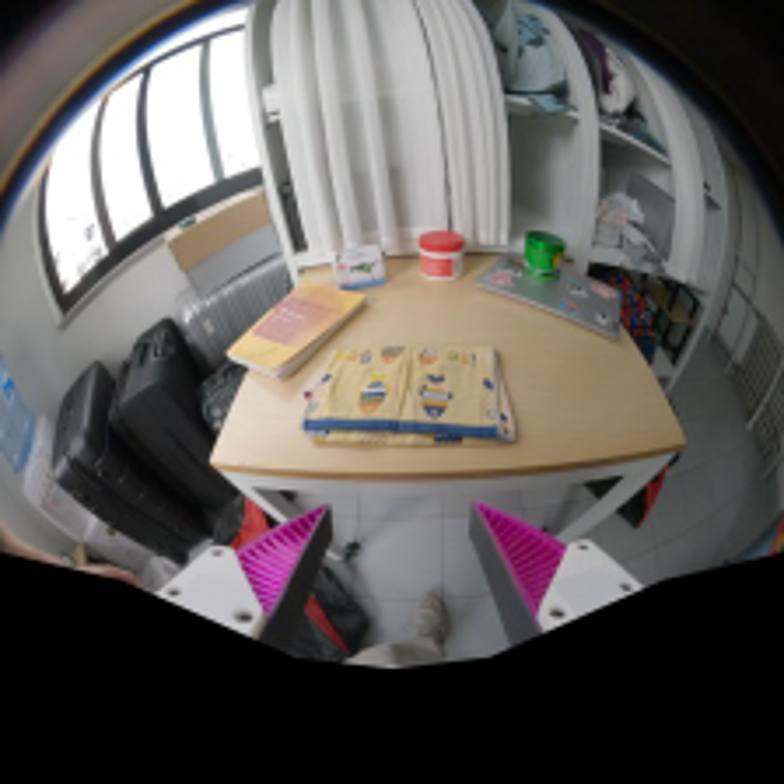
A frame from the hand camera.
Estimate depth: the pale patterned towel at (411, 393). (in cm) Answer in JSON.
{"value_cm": 40.8}
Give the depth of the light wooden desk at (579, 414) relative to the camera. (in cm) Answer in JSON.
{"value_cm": 35.8}
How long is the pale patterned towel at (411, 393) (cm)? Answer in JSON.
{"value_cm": 27.6}
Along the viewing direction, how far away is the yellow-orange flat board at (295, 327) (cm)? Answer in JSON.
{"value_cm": 52.2}
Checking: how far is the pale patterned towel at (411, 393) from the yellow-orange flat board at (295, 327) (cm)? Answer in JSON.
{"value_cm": 25.7}
